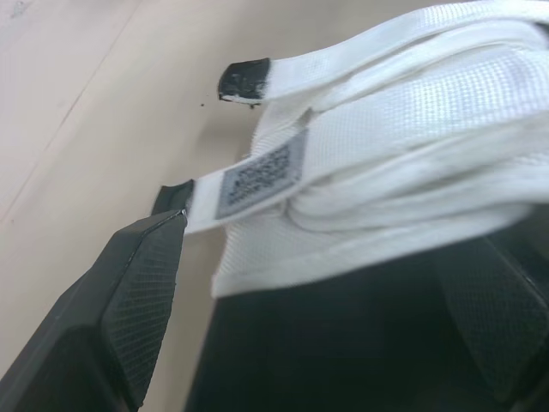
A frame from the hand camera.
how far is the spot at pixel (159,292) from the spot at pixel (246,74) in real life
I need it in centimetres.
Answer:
9.4 centimetres.
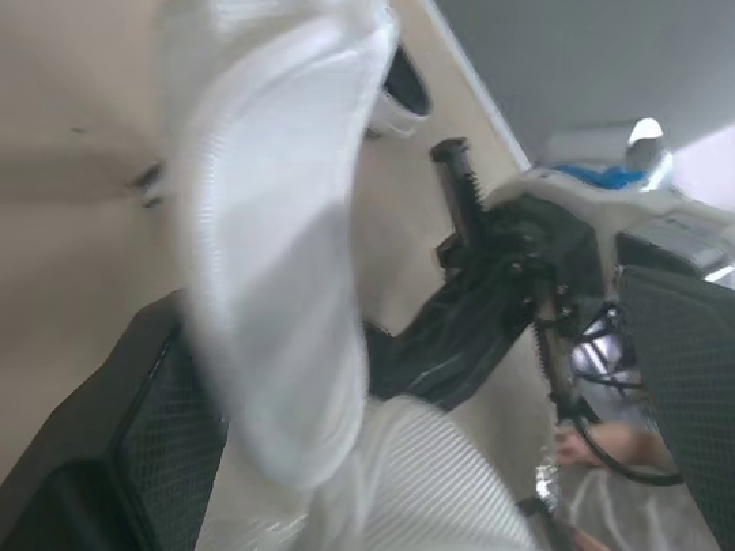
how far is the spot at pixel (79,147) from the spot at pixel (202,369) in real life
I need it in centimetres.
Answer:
11.6 centimetres.
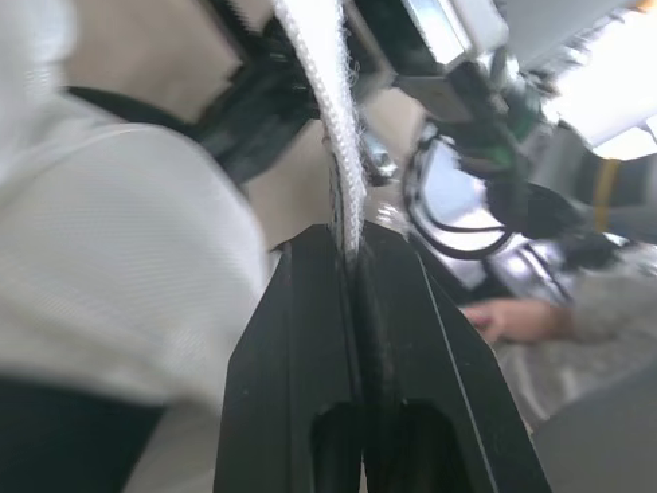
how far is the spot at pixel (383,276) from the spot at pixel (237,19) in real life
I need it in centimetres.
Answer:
18.7 centimetres.
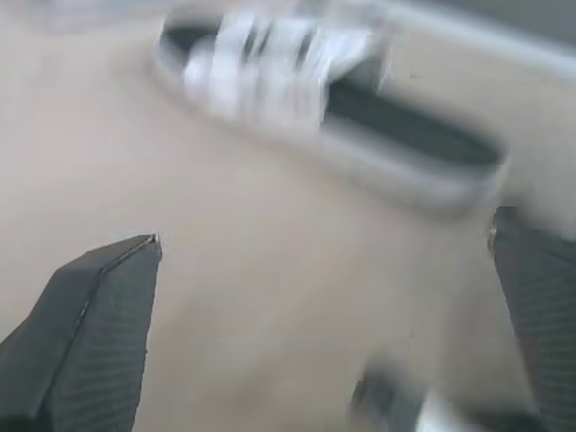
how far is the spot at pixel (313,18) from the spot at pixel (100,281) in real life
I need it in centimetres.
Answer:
35.4 centimetres.
